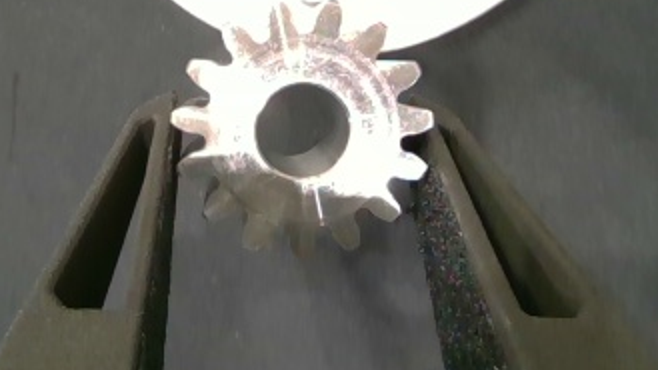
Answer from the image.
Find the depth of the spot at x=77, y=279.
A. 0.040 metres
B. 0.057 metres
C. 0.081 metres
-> C. 0.081 metres
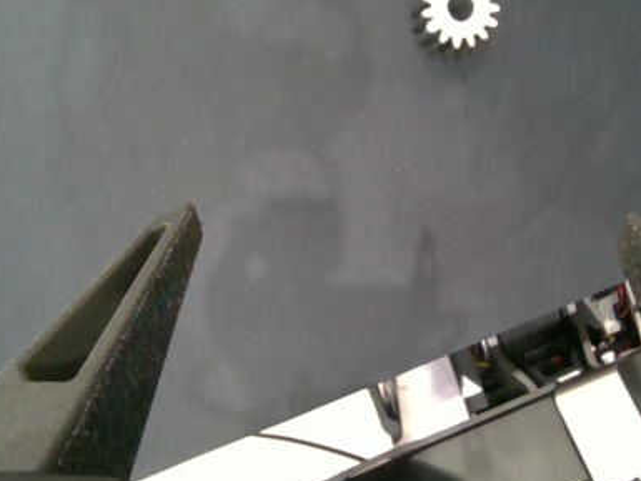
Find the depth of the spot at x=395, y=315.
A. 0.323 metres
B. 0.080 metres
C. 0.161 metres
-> A. 0.323 metres
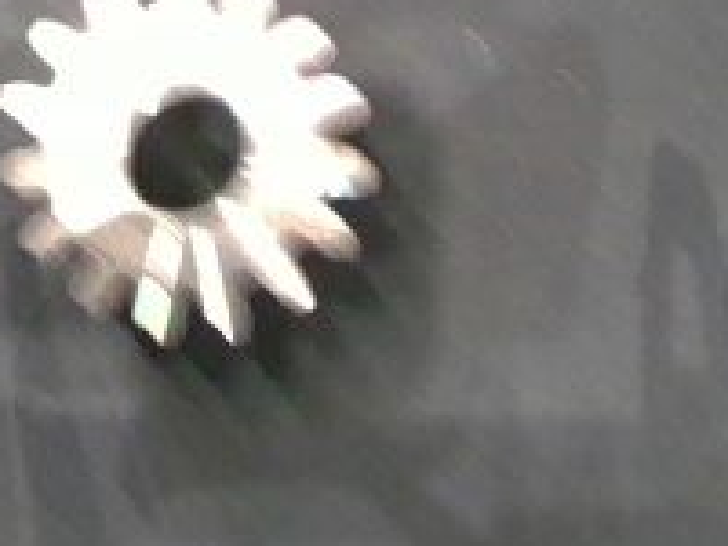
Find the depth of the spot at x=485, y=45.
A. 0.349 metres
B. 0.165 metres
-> B. 0.165 metres
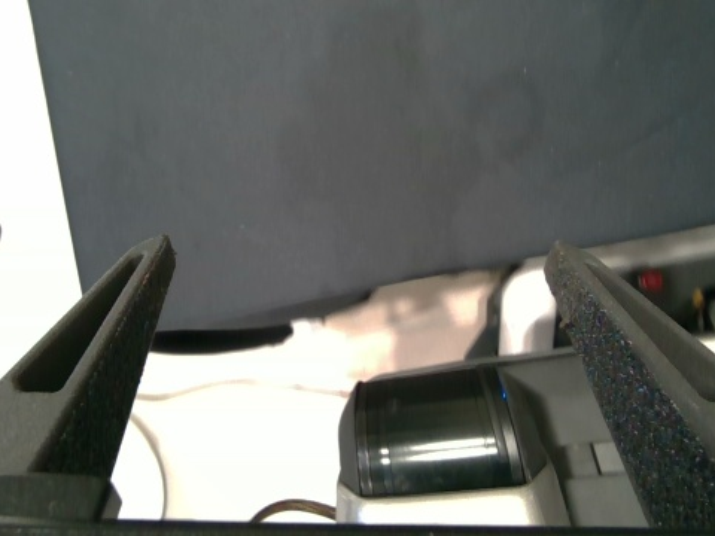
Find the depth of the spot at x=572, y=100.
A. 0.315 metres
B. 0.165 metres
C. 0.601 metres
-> A. 0.315 metres
